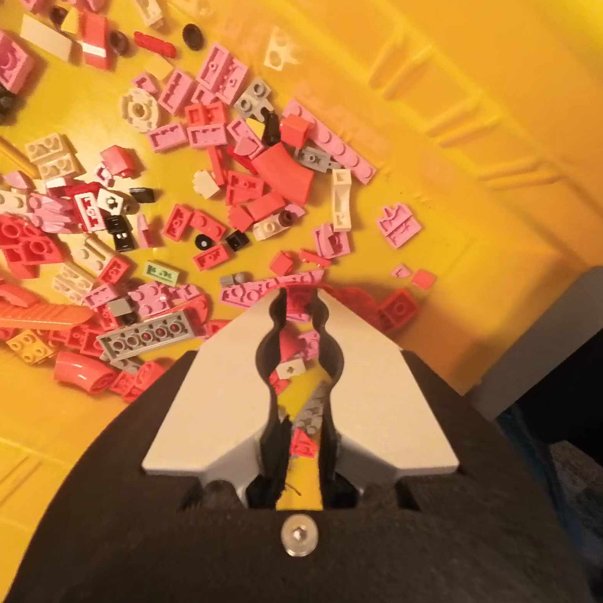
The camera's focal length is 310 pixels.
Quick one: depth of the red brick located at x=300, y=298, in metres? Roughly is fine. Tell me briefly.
The depth is 0.16 meters.
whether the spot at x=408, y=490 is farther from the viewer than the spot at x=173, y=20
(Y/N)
N
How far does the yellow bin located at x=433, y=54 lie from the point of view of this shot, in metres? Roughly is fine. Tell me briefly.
0.08 meters.
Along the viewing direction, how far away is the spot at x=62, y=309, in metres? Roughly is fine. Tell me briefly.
I'd estimate 0.16 meters.
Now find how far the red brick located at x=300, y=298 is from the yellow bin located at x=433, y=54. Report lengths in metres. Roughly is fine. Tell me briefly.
Roughly 0.11 meters in a straight line.
